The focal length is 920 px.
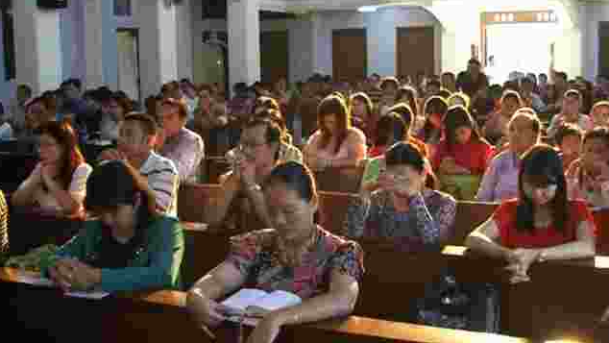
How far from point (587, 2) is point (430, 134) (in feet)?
37.9

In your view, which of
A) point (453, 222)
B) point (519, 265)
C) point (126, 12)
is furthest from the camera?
point (126, 12)

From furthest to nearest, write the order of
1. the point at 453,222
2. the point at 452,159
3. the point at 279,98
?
the point at 279,98 → the point at 452,159 → the point at 453,222

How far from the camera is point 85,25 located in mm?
15893

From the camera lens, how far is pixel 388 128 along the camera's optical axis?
7.04 metres

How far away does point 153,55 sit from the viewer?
1458 centimetres

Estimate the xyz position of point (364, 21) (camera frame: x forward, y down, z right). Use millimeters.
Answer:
(20539, -3349, 1342)

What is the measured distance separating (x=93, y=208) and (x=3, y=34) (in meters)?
11.6

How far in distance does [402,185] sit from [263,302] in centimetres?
161

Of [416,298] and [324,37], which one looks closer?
[416,298]

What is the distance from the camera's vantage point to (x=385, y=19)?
67.0 feet

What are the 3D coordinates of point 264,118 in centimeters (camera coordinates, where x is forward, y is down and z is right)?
(581, -33, -25)

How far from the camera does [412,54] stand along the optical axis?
20294mm

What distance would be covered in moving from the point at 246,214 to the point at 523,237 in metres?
1.70

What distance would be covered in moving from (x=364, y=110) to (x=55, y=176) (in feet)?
13.7

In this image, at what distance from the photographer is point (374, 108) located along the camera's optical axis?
1001cm

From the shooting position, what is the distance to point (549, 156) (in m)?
3.84

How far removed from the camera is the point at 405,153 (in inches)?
176

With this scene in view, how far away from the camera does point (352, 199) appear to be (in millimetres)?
5543

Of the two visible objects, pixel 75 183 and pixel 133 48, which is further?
pixel 133 48

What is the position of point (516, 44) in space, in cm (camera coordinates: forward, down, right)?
(1914, -267, 445)

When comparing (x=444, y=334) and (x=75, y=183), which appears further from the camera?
(x=75, y=183)

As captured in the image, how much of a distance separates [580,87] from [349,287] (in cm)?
961
